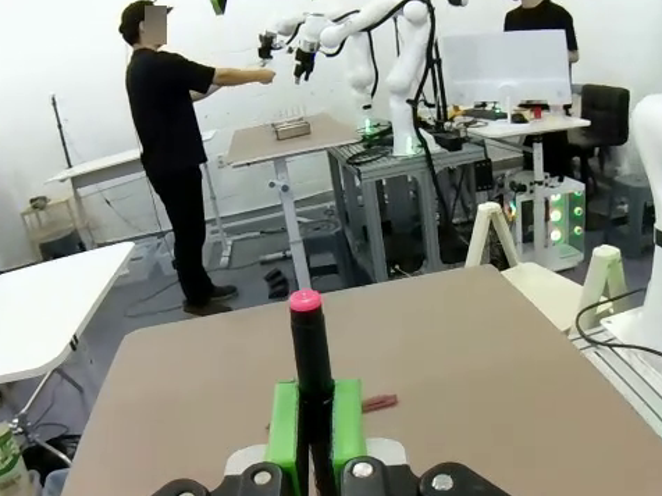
The black pen at 312,350 has a depth from the camera of 0.15 m.
The direct distance between the spot at 395,275 and the black pen at 312,350 works out to 2.34 m.
The range from the camera to the spot at 461,109 is 2.79 m.
For the spot at 434,93 versus the spot at 292,220, closer to the camera is the spot at 292,220.
The spot at 434,93 and the spot at 292,220 sit about 1.21 m from each other.
